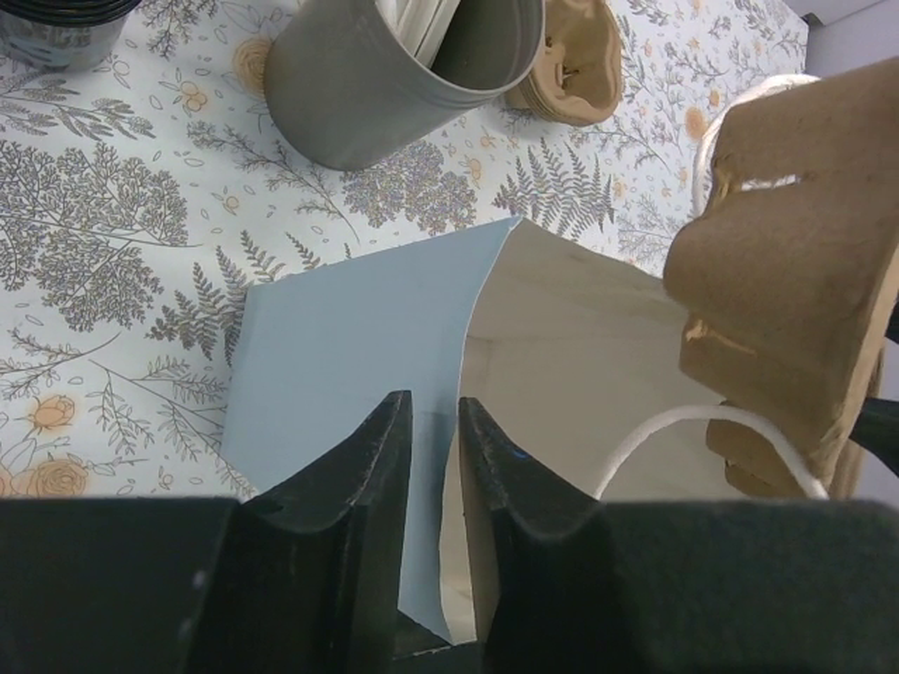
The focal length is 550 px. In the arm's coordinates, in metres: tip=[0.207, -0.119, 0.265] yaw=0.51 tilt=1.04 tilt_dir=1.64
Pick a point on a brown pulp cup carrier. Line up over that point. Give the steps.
Brown pulp cup carrier: at (784, 273)
Where the gripper would land: (337, 394)
Error right in the image ~ 0.031 m
Error up in the image ~ 0.031 m
Image right, in the arm's axes = (cos(yaw), sin(yaw)) = (cos(0.51), sin(0.51)) = (0.873, 0.488)
Image up, in the arm's axes = (-sin(yaw), cos(yaw)) = (-0.488, 0.873)
Move = error right * image right + error up * image up = 0.031 * (0.873, 0.488) + 0.031 * (-0.488, 0.873) = (0.012, 0.042) m
New position = tip + move = (0.207, -0.119) + (0.012, 0.042) = (0.219, -0.077) m
Distance to move = sqrt(0.012**2 + 0.042**2) = 0.044 m
Lined up before the move (within 0.02 m)? 0.044 >= 0.02, so no
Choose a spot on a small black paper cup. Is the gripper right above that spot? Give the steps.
Small black paper cup: at (58, 35)
Where the gripper would land: (337, 394)
Error right in the image ~ -0.085 m
Error up in the image ~ 0.153 m
Image right, in the arm's axes = (cos(yaw), sin(yaw)) = (cos(0.51), sin(0.51)) = (0.873, 0.488)
Image up, in the arm's axes = (-sin(yaw), cos(yaw)) = (-0.488, 0.873)
Move = error right * image right + error up * image up = -0.085 * (0.873, 0.488) + 0.153 * (-0.488, 0.873) = (-0.149, 0.092) m
New position = tip + move = (0.207, -0.119) + (-0.149, 0.092) = (0.058, -0.027) m
Distance to move = sqrt((-0.149)**2 + 0.092**2) = 0.175 m
Lined up (within 0.02 m)? 0.175 >= 0.02, so no
